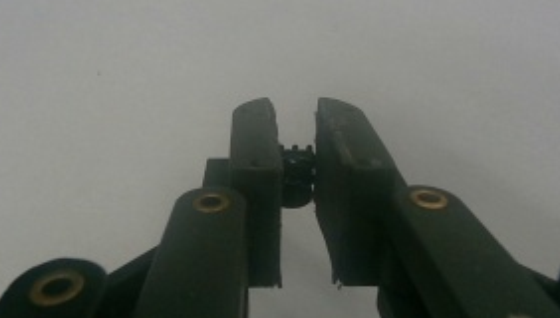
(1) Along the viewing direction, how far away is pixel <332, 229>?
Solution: roughly 3 in
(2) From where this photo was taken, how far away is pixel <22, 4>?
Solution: roughly 9 in
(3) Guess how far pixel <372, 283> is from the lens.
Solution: roughly 3 in
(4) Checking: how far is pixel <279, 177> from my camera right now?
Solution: roughly 3 in
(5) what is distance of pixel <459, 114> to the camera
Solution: roughly 6 in
